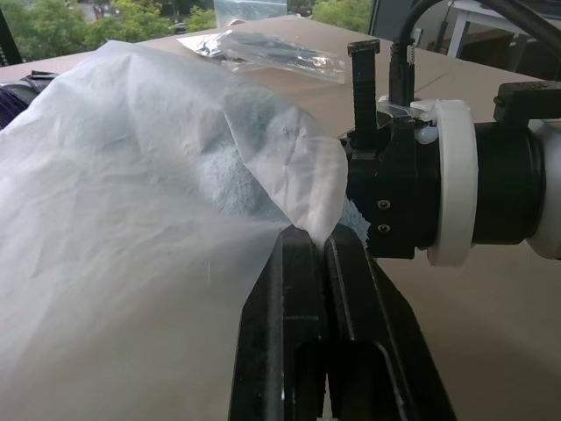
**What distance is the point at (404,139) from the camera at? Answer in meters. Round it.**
approx. 0.12 meters

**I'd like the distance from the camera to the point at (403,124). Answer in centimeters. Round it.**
approx. 12 centimeters

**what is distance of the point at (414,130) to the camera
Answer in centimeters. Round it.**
approx. 12 centimeters

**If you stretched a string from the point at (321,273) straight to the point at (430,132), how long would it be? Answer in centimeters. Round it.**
approx. 8 centimeters

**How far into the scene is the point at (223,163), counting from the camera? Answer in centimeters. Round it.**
approx. 12 centimeters

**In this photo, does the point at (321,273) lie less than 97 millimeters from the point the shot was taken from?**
yes

